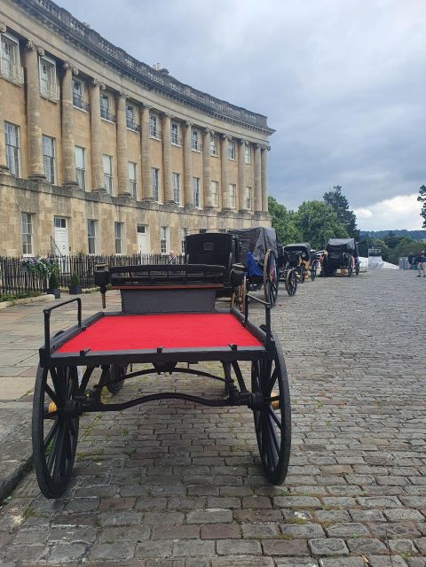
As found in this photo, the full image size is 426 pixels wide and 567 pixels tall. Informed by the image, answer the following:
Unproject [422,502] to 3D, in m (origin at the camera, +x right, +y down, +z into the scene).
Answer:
(1.46, 1.52, 3.42)

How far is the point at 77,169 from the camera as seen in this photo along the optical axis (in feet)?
104

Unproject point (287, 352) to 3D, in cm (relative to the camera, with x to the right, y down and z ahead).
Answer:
(132, 123, 877)

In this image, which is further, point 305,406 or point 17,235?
point 17,235

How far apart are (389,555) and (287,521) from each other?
0.65 meters

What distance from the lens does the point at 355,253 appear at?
39281 millimetres

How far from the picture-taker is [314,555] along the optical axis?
2.84 meters

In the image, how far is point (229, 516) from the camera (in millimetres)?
3270

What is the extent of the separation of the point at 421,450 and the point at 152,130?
40446 millimetres

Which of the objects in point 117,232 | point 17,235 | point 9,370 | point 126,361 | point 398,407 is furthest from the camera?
point 117,232

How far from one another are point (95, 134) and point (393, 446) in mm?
31968

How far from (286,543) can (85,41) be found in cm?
3341

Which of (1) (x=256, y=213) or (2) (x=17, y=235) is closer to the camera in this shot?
(2) (x=17, y=235)

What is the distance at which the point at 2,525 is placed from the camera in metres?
3.21

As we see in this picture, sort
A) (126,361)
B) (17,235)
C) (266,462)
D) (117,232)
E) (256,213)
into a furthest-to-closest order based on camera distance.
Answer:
(256,213) > (117,232) > (17,235) > (266,462) > (126,361)

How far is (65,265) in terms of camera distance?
81.4ft

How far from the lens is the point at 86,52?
103 ft

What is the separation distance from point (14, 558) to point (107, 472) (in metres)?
1.18

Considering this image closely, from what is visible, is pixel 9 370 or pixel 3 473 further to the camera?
pixel 9 370

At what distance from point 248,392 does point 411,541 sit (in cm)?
145

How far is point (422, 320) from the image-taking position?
12.9 metres

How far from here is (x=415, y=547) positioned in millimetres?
2889

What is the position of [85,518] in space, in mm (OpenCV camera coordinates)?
(-849, 1570, 3281)
